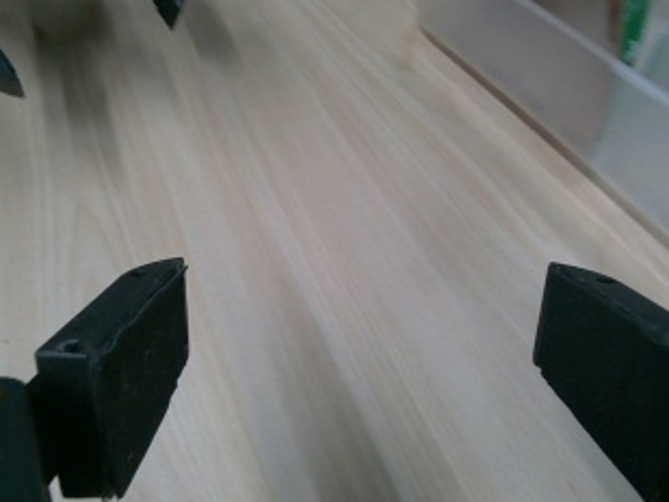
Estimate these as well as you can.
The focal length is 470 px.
how far the surface at (x=3, y=187) from the bin wall located at (x=637, y=133)
In inches, please. Round it. Number only.

10

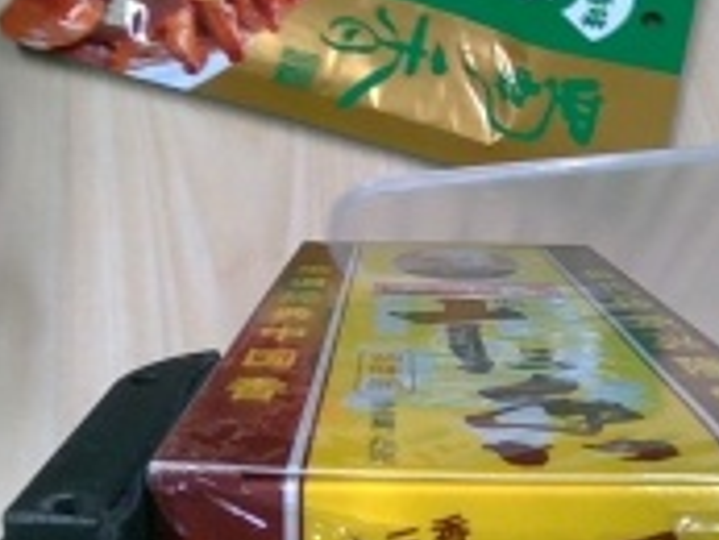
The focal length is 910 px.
how far the surface at (x=172, y=151) from the surface at (x=425, y=193)
In inches, please. Round it. Number only.

5

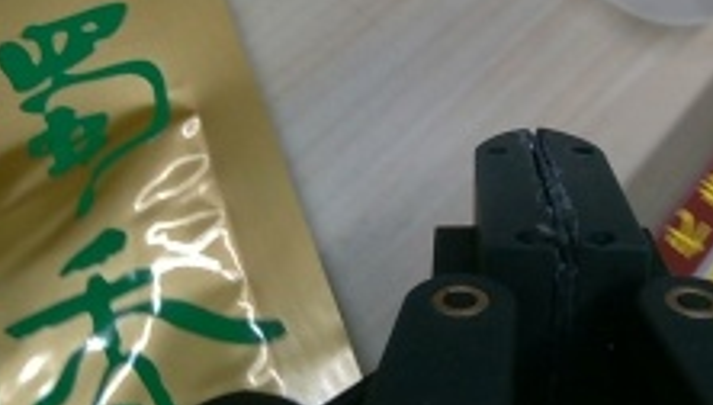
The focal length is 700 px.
how far the green-and-gold snack pouch located at (x=33, y=242) from the surface at (x=281, y=387)
In inches, please. Round it. Number only.

2

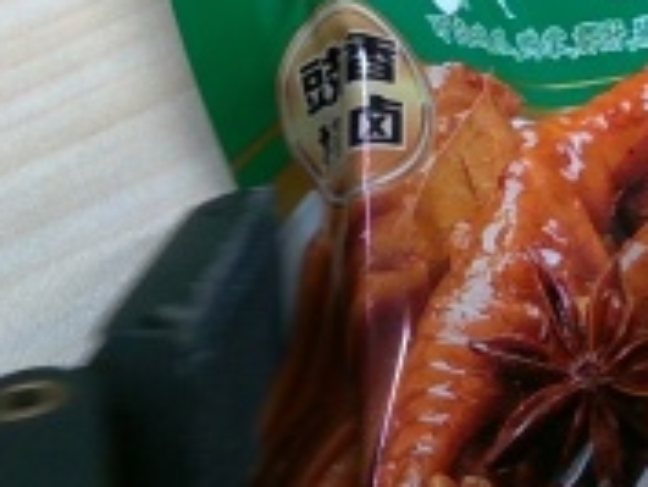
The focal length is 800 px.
how far the surface at (x=71, y=203) from the pouch located at (x=565, y=364)
In inches, please. Round it. Number only.

3

